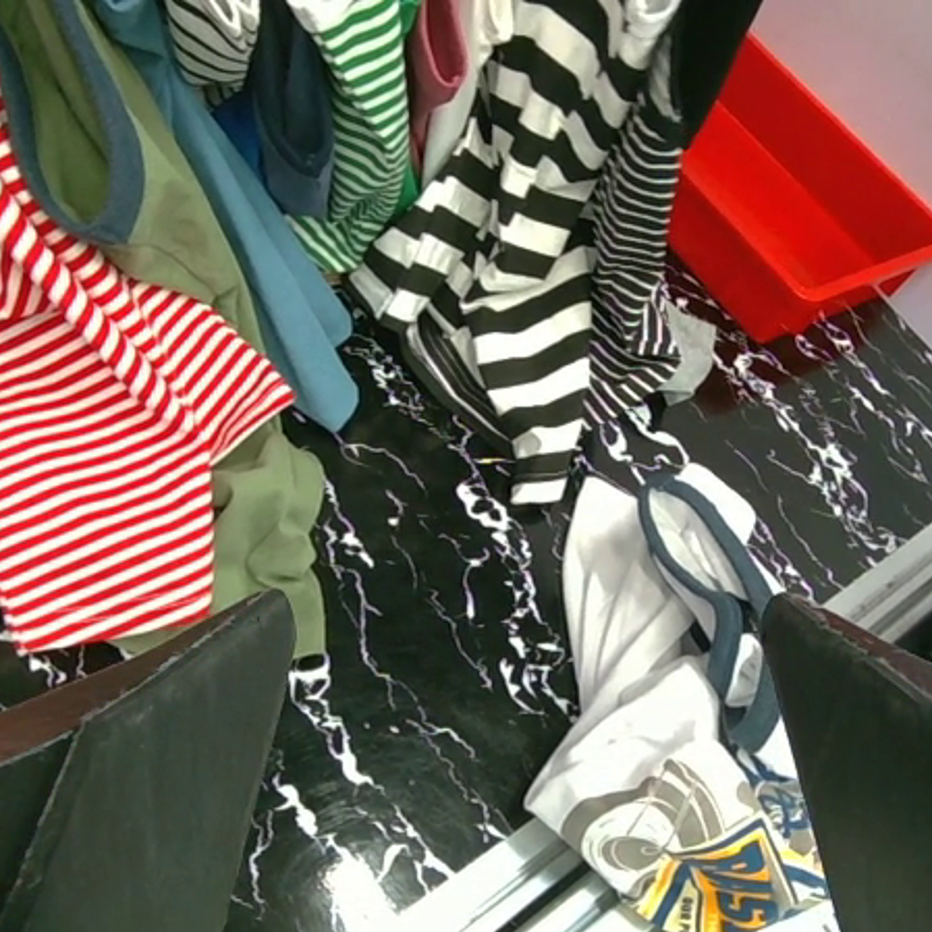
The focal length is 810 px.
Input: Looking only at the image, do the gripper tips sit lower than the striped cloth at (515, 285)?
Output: yes
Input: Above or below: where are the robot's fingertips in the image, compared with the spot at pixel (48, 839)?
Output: above
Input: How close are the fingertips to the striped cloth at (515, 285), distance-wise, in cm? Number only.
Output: 42.1
